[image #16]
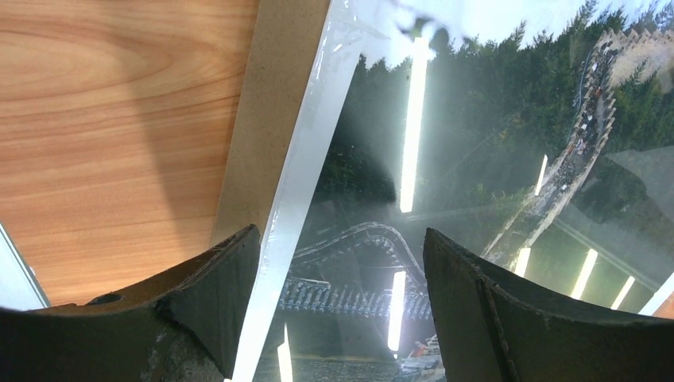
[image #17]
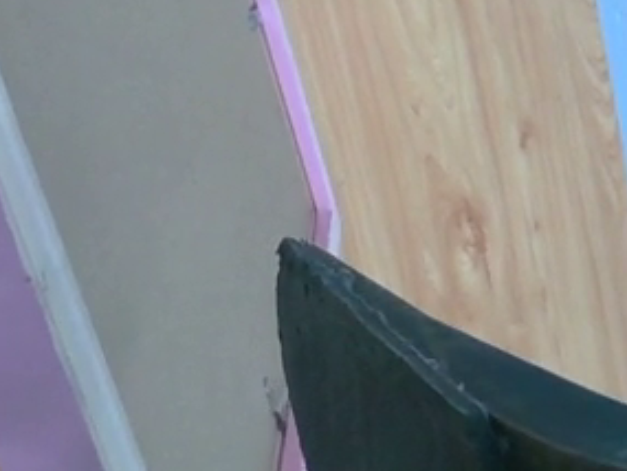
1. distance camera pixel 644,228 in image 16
approximately 21.3 cm
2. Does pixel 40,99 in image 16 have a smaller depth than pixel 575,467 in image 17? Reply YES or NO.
NO
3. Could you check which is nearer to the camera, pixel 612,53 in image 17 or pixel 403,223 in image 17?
pixel 403,223 in image 17
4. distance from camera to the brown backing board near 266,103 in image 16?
approximately 13.6 cm
